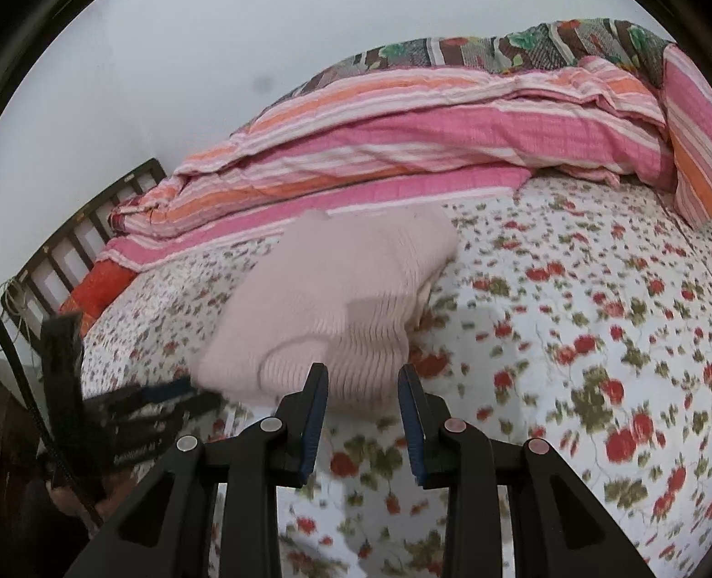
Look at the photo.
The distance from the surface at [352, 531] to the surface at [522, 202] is 40.6 cm.
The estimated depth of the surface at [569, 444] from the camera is 10.4 cm.
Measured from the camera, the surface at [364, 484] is 13.6 cm away.
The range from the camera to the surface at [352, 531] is 11.8 cm.
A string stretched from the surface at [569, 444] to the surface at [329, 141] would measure 50.9 cm.
